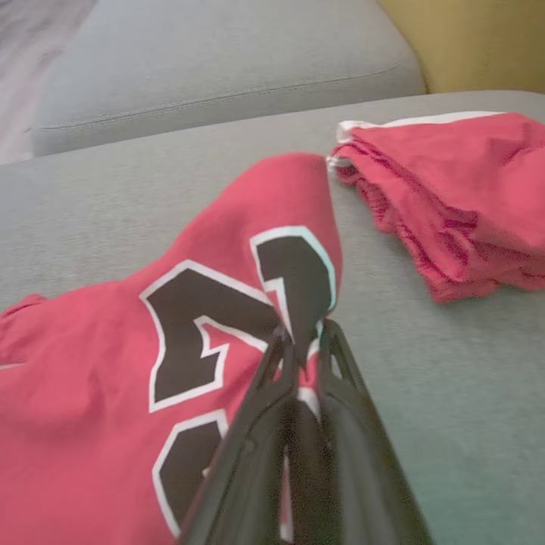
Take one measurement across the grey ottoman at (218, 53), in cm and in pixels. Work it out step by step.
Actual size ≈ 49.1 cm
Edges: (48, 81), (392, 25)
Size in pixels = √((392 − 48)² + (81 − 25)²) = 349 px
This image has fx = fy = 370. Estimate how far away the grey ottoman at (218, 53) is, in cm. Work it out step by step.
Depth = focal length × actual size ÷ size in pixels = 370 × 49.1 ÷ 349 = 52.1 cm
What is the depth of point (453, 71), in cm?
47.0
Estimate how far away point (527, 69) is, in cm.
41.9
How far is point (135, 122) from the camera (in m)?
0.464
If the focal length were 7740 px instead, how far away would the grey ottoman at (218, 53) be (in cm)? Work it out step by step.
Depth = focal length × actual size ÷ size in pixels = 7740 × 49.1 ÷ 349 = 1088.9 cm
